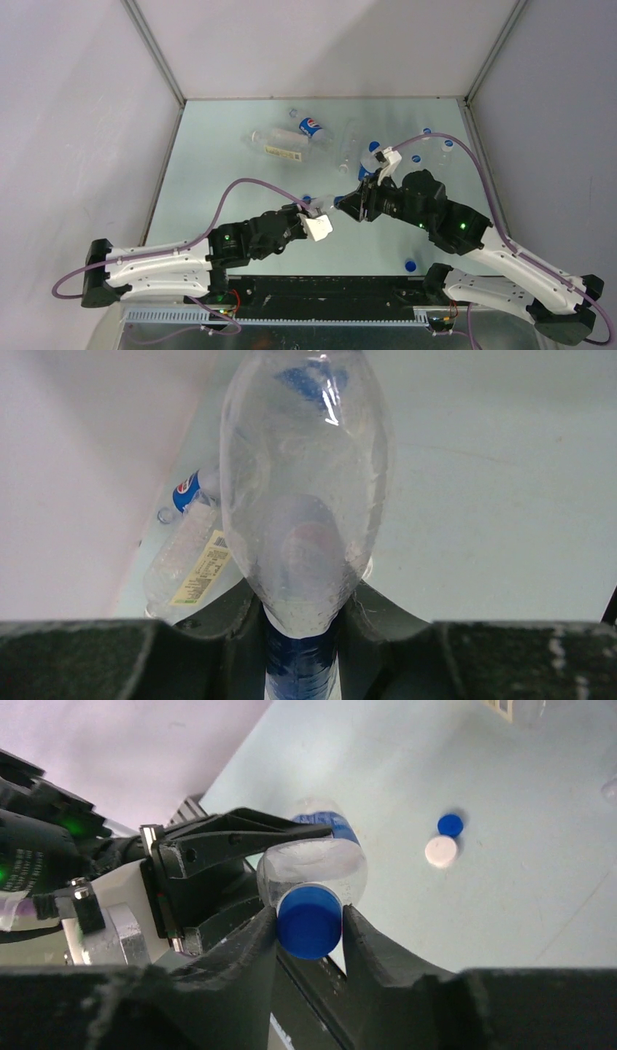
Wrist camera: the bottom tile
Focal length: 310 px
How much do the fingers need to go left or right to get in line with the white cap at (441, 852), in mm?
right by 167

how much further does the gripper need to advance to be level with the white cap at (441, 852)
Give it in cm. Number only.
19.5

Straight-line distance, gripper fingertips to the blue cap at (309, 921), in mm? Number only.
14

